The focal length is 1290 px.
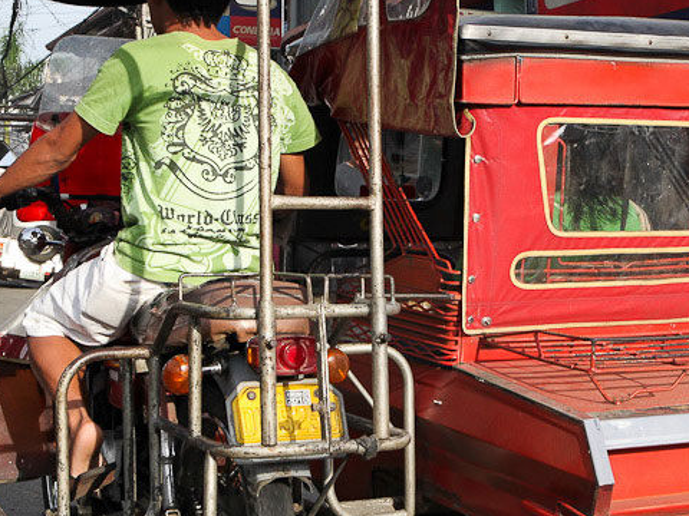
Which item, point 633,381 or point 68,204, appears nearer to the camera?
point 633,381

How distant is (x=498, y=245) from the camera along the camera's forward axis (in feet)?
14.3

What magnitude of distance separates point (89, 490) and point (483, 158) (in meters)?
1.67

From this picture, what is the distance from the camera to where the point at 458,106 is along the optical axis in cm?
424

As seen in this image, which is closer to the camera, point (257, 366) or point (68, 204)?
point (257, 366)

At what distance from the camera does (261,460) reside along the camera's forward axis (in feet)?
11.4

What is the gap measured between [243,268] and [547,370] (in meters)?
1.02

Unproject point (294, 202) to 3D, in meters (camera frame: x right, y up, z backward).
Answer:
(-0.13, 0.15, -3.49)

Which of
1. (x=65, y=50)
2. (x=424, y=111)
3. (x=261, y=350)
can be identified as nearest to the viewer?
(x=261, y=350)

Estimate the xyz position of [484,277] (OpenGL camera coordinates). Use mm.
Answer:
(471, -66, -4325)

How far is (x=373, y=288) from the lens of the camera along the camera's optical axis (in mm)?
3601

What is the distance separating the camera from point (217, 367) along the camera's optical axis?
3.71 metres

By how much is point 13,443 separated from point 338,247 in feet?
4.65

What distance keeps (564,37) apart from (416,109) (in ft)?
1.86

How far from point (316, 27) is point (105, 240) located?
1.23m

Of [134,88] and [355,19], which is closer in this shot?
[134,88]

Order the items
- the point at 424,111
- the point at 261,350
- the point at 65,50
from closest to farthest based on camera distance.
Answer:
the point at 261,350 < the point at 424,111 < the point at 65,50

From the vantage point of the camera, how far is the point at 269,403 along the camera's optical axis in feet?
11.3

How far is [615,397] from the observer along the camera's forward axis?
3.68m

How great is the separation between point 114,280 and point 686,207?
206 centimetres

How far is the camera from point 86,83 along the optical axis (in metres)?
5.70

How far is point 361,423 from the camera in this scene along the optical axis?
3.92 meters

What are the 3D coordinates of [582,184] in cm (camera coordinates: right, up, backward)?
(83, 26, -447)
